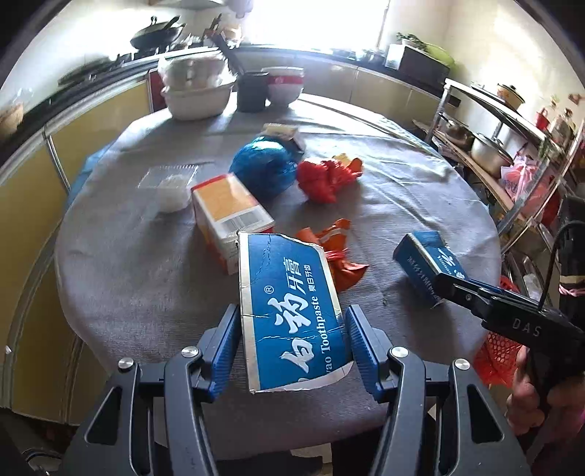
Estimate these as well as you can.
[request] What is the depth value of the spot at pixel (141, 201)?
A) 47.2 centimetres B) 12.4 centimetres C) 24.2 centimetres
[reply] C
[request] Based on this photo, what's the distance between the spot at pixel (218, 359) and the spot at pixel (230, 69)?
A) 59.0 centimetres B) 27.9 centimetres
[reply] A
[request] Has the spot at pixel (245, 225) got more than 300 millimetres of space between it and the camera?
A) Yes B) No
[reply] B
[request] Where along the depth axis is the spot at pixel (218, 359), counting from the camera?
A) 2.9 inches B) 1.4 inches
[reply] A
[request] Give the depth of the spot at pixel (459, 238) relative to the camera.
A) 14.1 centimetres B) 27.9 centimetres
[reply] B
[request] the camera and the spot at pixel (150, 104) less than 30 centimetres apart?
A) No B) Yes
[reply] A
